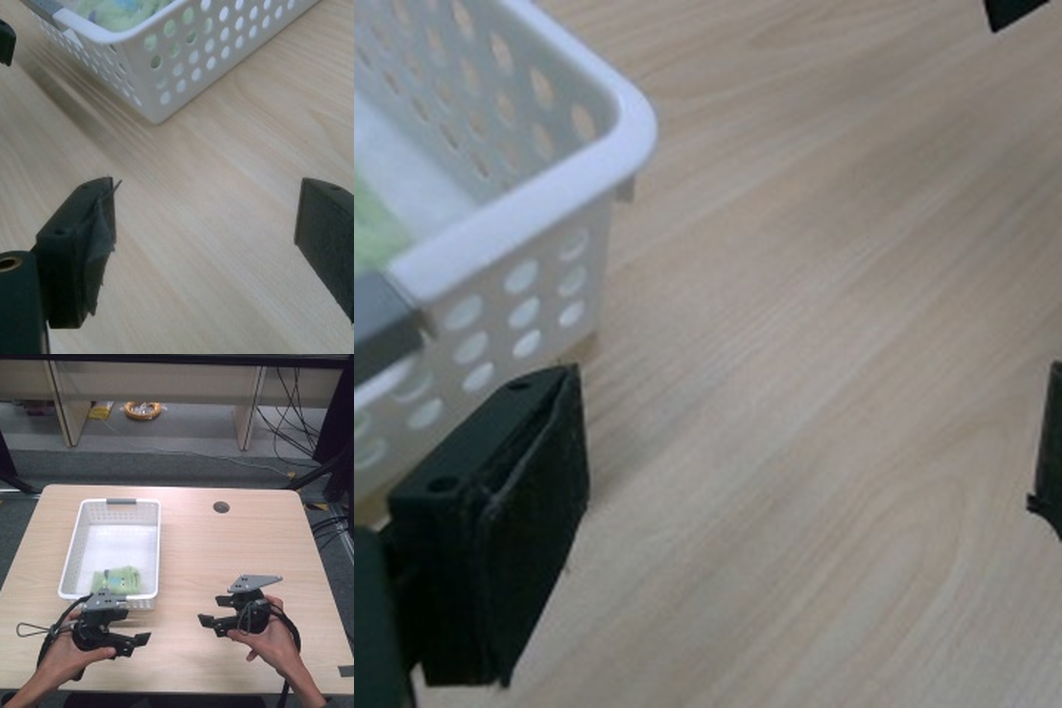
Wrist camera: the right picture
the spot at pixel (x=405, y=411) distance from viewpoint ... 15.1 centimetres.
the basket near (x=582, y=163) distance from viewpoint ... 12.6 centimetres.
the spot at pixel (x=951, y=674) camera distance ... 16.7 centimetres.
viewer distance to the spot at pixel (x=768, y=340) ... 21.4 centimetres.
sensor-to-spot at pixel (x=1030, y=157) distance ... 29.6 centimetres.
nearest pick (the spot at pixel (x=467, y=464), the spot at pixel (x=881, y=78)) ... The spot at pixel (x=467, y=464).
lens-to-spot at pixel (x=962, y=128) distance ... 29.8 centimetres.
